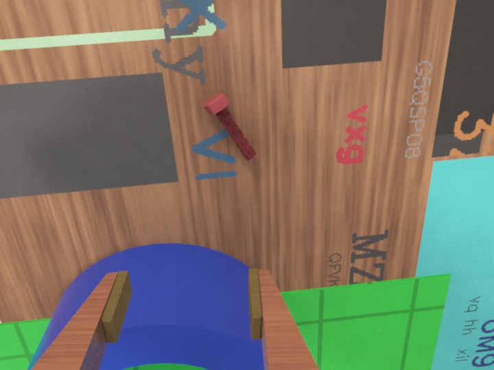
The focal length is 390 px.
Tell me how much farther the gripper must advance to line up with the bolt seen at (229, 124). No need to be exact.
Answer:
The bolt seen at (229, 124): 3 inches.
